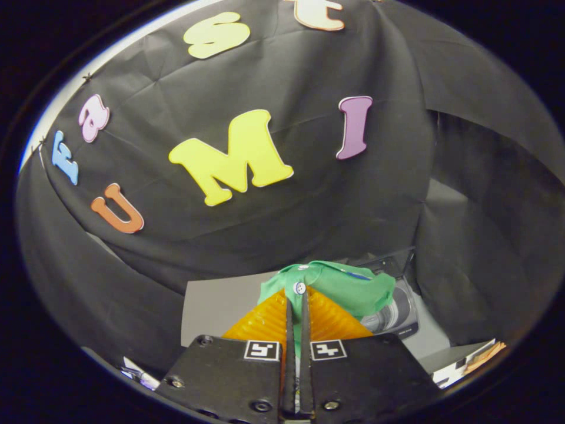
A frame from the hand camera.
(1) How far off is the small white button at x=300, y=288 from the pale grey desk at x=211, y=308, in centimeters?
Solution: 50.2 cm
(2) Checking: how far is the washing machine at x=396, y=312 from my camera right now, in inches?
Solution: 20.4 in
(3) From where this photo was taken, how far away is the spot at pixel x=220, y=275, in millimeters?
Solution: 1152 mm
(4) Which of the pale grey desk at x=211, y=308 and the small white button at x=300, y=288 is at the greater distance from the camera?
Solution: The pale grey desk
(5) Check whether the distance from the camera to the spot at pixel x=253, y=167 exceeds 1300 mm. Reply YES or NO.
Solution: NO
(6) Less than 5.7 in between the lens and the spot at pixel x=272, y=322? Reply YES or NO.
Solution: YES
